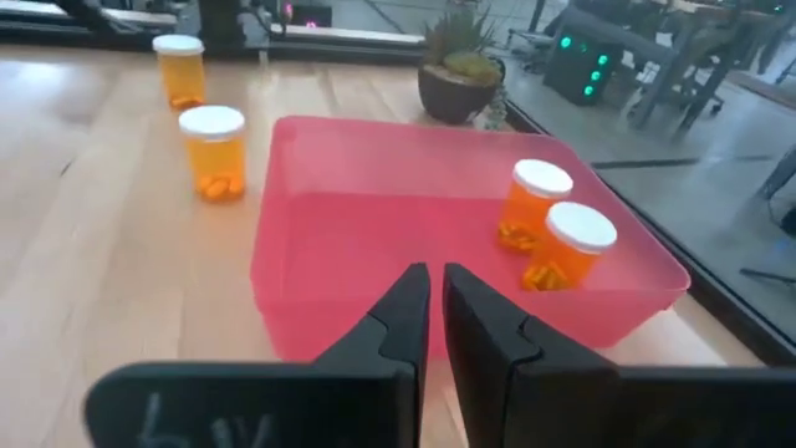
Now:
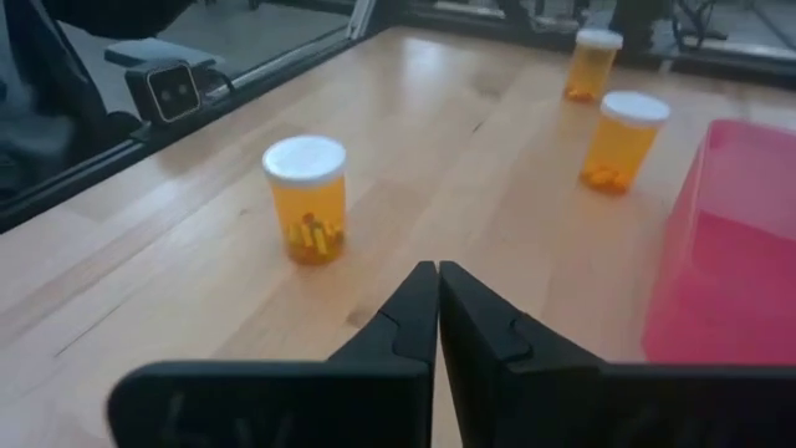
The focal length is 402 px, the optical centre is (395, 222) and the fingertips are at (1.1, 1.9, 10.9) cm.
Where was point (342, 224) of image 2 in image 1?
out of view
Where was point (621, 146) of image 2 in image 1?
[216, 159]
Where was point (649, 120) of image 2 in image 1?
[229, 131]
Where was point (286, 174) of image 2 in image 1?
out of view
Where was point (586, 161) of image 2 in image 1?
[196, 176]
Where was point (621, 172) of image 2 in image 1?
[232, 178]
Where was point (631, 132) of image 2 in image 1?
[218, 145]
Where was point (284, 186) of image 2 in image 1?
out of view
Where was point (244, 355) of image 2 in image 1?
out of view
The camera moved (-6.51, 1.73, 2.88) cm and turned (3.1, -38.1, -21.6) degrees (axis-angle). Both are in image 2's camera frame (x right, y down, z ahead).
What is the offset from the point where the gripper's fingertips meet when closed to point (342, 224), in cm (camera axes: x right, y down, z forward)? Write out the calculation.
In image 1: out of view, so can't triangulate
Estimated depth ~ 24.1 cm
Right of the camera = (x - centre x) * depth / focal length = (342 - 395) * 24.1 / 402 = -3.2 cm
Down from the camera = (y - centre y) * depth / focal length = (224 - 222) * 24.1 / 402 = 0.1 cm
Offset = (right, down, depth) - fingertips = (-3.2, 0.1, 24.1) - (1.1, 1.9, 10.9) = (-4.3, -1.8, 13.2) cm
Is that point where the fingertips would close? no
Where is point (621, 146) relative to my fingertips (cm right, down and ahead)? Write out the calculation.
In image 1: (216, 159)
Lens distortion: small
Without the rotation = (216, 159) rotated by (-3.1, 38.1, 21.6) degrees = (520, 175)
Parallax in x = 520 - 621 = -101 px
Pixels from centre = 520 - 395 = 125 px
Depth = (focal length * move right - pixels from centre * move ahead) / parallax = (402 * (-6.51) - 125 * 2.88) / (-101) = (-2617.02 - 360) / (-101) = -2977.02 / (-101) = 29.5 cm
Right of the camera ~ 16.8 cm
Down from the camera ~ -5.6 cm
Offset = (right, down, depth) - fingertips = (16.8, -5.6, 29.5) - (1.1, 1.9, 10.9) = (15.7, -7.5, 18.6) cm
Is that point where the fingertips would close? no
